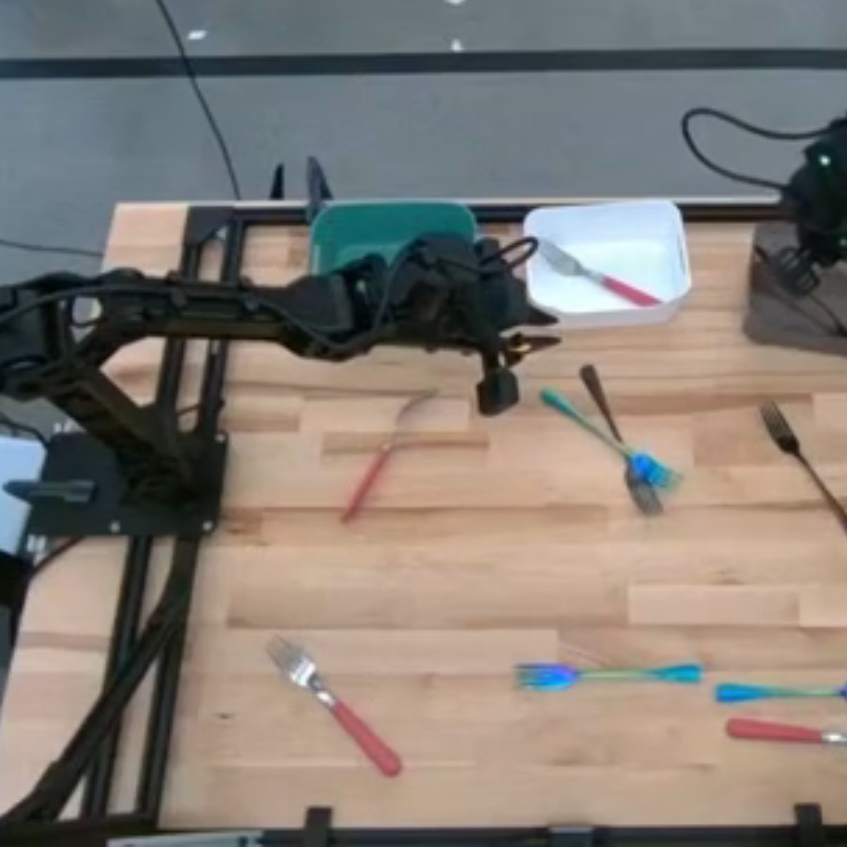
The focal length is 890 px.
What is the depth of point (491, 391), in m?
0.88
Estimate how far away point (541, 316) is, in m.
0.95
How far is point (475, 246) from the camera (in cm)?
93.0
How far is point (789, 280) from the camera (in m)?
0.96
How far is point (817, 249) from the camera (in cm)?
97.1
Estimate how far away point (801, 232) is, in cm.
99.4
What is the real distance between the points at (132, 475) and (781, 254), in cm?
71.3
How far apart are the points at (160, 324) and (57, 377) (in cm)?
8.5
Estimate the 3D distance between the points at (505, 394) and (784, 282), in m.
0.33
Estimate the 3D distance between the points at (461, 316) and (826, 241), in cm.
40.5
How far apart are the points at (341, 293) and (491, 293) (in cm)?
14.1
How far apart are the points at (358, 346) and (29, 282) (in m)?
0.27
